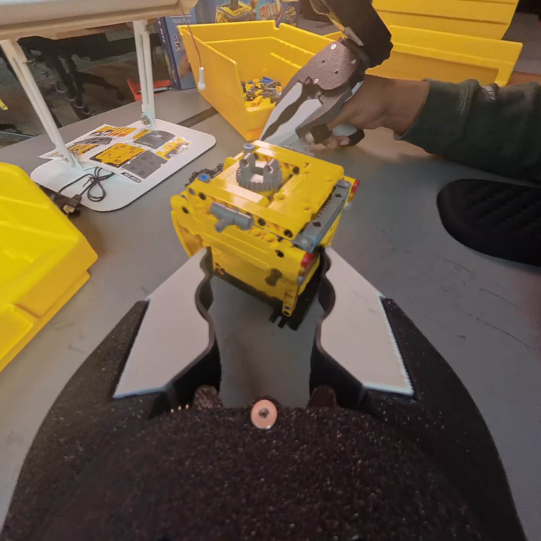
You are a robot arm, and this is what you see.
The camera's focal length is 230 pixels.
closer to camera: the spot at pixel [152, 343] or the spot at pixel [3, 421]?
spot at pixel [152, 343]
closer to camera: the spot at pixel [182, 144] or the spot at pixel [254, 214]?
spot at pixel [254, 214]
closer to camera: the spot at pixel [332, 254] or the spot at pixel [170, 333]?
spot at pixel [170, 333]
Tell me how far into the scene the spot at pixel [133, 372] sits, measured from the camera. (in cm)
6.4
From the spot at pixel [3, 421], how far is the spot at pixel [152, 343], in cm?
17.3
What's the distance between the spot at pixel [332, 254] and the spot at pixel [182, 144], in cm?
35.3
